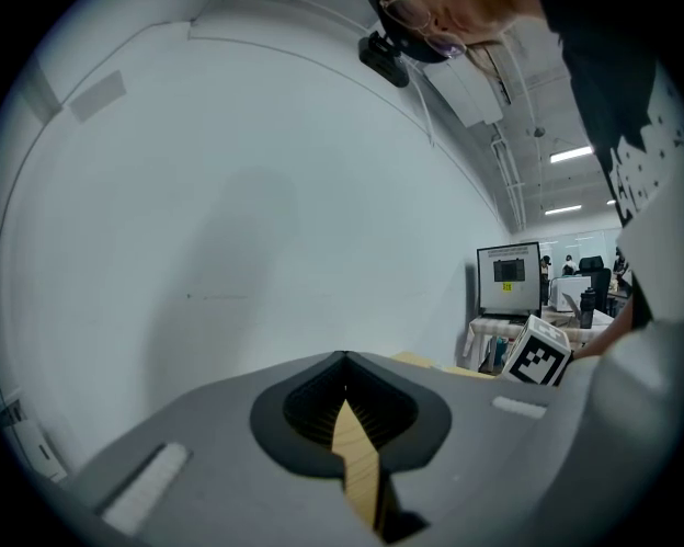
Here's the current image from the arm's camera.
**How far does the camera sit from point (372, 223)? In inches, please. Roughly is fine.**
approximately 23 inches

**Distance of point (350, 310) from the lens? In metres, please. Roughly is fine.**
approximately 0.51 metres

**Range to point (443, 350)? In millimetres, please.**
approximately 833 millimetres

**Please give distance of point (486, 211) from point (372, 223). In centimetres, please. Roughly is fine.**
approximately 220 centimetres

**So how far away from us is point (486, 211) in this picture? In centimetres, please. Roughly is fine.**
approximately 168 centimetres

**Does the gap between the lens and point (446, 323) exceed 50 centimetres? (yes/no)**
yes

